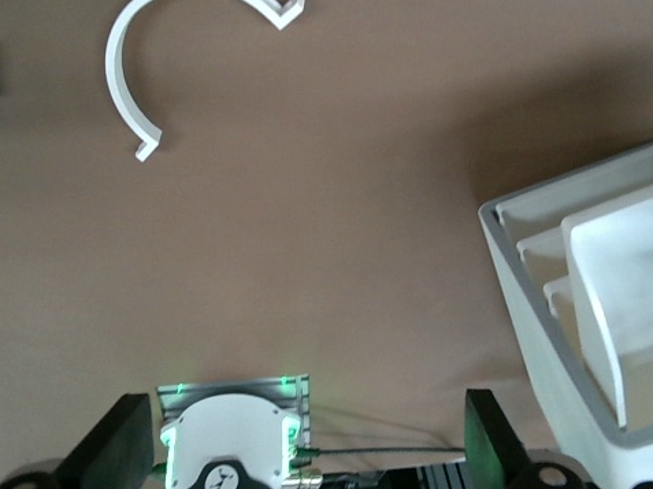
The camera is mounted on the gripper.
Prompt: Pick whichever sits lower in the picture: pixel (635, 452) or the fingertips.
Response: Pixel (635, 452)

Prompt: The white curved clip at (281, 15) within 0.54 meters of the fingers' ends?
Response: Yes

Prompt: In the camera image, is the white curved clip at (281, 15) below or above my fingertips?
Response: Above

